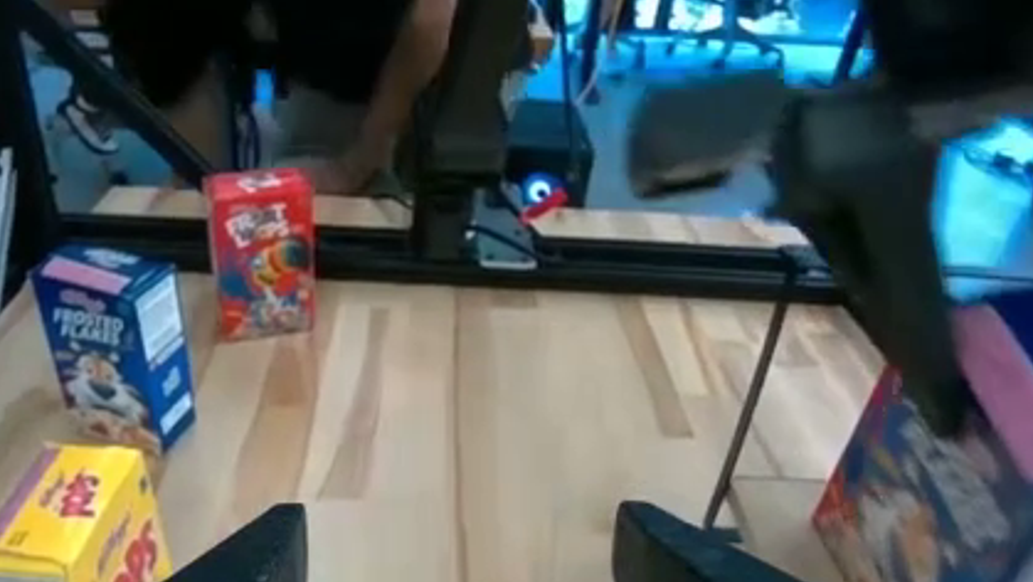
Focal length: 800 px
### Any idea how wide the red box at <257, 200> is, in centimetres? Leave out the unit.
7.3

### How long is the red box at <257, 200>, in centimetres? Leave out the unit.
12.7

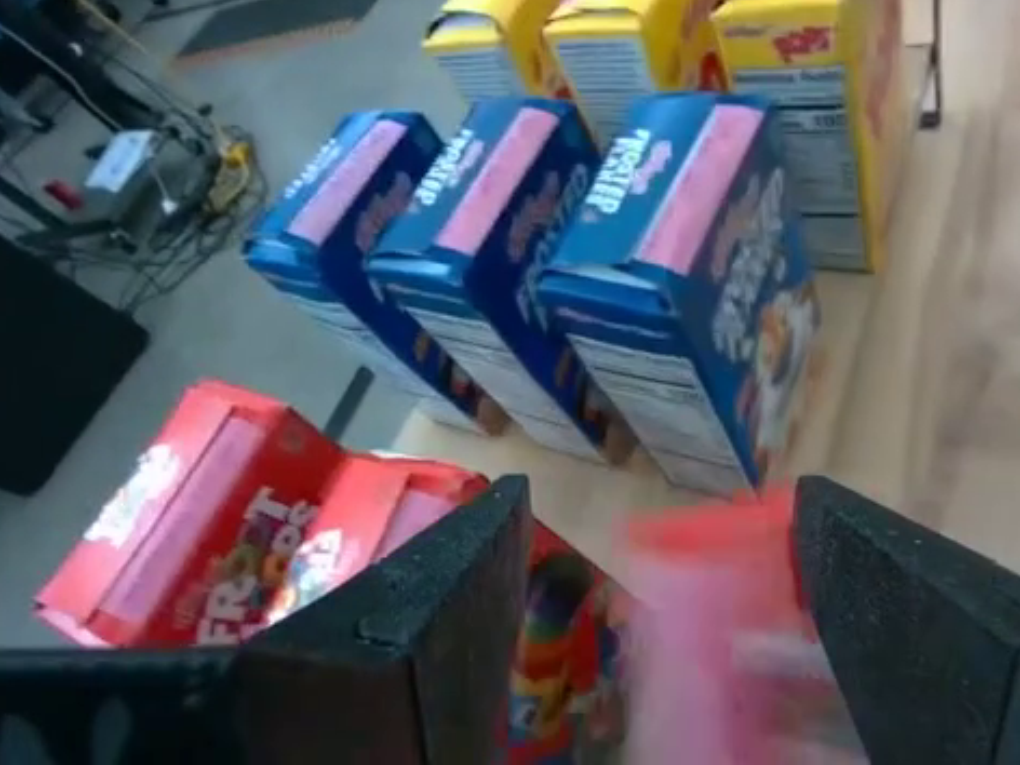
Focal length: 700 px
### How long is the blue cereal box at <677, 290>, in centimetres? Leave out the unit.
12.5

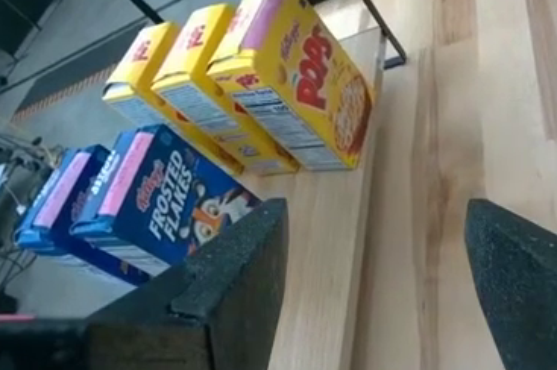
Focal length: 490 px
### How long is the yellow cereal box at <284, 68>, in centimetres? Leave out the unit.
12.7

